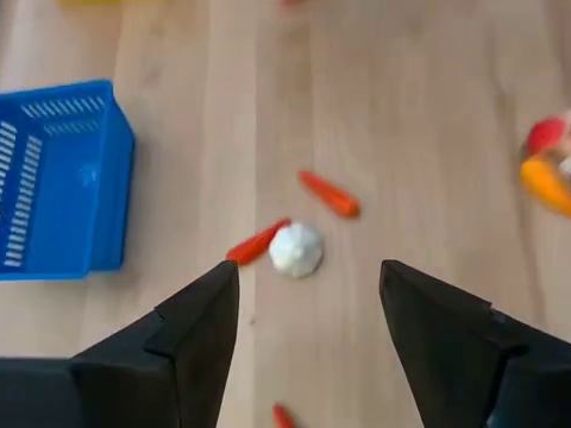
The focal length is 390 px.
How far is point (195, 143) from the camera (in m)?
0.33
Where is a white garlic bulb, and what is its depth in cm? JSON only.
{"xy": [297, 241], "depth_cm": 26.1}
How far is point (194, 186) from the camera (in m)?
0.32
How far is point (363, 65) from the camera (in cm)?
32.1
